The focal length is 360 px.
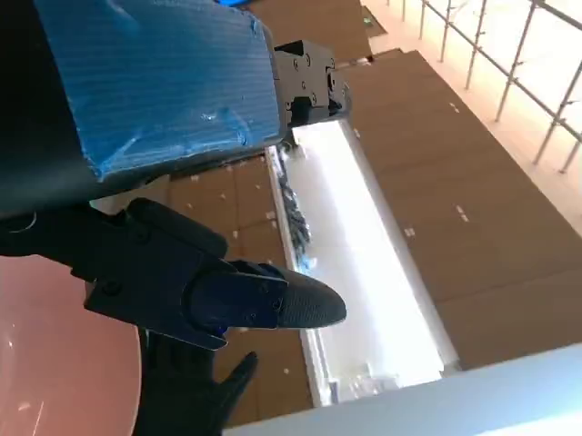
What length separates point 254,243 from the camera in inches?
78.87

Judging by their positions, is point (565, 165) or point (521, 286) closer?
point (521, 286)

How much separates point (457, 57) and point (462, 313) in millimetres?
2412

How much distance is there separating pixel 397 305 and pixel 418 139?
1009 mm

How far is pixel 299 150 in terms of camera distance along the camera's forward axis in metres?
2.682

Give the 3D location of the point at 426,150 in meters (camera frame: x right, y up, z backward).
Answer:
(0.807, 0.412, -2.092)

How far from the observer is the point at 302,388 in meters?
1.583

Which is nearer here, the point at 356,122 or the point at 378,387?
the point at 378,387

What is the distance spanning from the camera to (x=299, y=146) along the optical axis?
8.870ft

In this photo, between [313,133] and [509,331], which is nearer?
[509,331]

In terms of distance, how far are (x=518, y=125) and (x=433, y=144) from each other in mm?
866

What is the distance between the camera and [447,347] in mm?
1497

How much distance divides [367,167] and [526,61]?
1.605m

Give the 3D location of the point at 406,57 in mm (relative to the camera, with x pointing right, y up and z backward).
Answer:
(886, 1231, -2680)

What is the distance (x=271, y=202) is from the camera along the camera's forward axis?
2.165 metres

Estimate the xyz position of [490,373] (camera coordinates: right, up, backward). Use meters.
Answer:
(0.552, -0.422, -0.970)

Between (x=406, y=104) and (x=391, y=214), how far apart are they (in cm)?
91.2

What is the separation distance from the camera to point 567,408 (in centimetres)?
88.8

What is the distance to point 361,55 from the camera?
2799 millimetres

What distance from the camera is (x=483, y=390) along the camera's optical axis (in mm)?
948

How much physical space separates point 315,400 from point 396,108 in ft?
6.000
